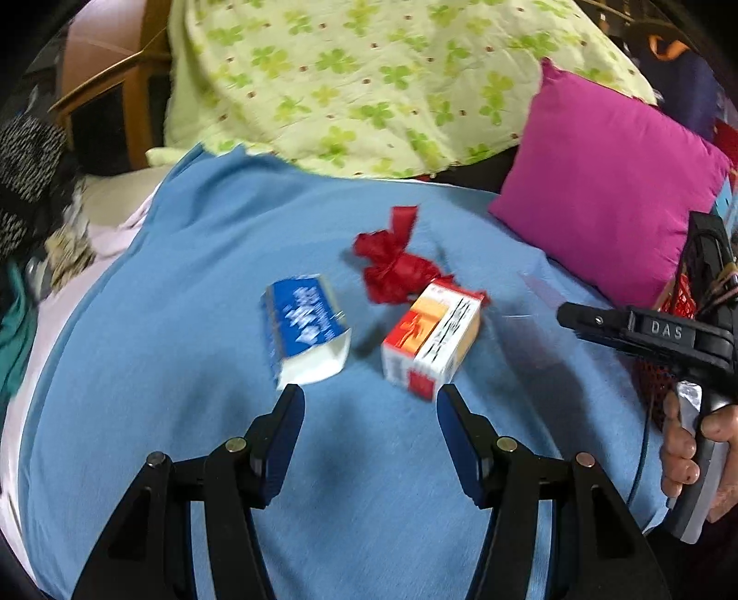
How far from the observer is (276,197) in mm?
479

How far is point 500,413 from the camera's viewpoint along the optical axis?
202mm

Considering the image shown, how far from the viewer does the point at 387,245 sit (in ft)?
0.937

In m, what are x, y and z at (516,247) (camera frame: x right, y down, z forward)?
(0.247, -0.117, 0.416)

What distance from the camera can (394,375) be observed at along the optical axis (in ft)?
0.702

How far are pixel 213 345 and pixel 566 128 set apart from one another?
0.571 m

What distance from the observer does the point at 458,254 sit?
1.214 ft

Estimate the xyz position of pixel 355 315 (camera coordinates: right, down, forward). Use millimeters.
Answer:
(-12, -2, 276)

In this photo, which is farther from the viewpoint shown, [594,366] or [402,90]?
[402,90]

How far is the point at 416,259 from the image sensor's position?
283 mm

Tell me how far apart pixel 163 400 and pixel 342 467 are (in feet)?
0.529

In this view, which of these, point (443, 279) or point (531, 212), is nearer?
point (443, 279)

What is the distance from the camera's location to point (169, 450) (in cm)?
16.0

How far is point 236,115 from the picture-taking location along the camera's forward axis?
0.584m

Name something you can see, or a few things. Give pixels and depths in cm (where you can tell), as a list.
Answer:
- soft blue blanket (184, 277): 29.7 cm
- magenta pillow (609, 185)
- red-and-orange box (433, 342): 19.2 cm
- blue carton (304, 333): 20.8 cm
- clover-print quilt (369, 83): 64.2 cm

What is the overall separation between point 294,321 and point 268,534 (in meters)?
0.160

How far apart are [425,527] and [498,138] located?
2.667ft
